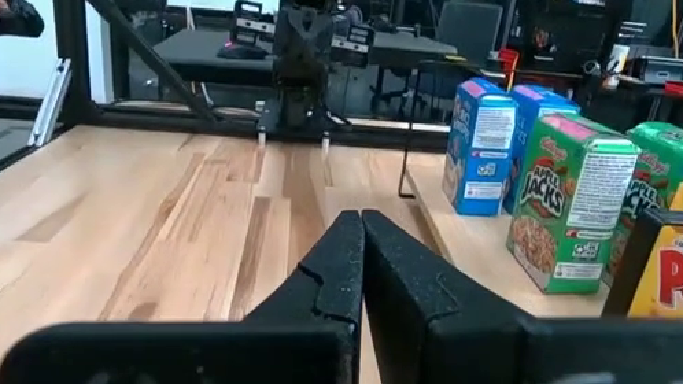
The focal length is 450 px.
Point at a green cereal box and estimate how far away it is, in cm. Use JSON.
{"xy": [580, 157], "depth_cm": 30.3}
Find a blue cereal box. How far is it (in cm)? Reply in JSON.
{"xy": [483, 117], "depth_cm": 42.1}
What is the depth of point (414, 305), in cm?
6.3
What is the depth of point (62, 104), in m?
0.718
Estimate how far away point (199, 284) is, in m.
0.384
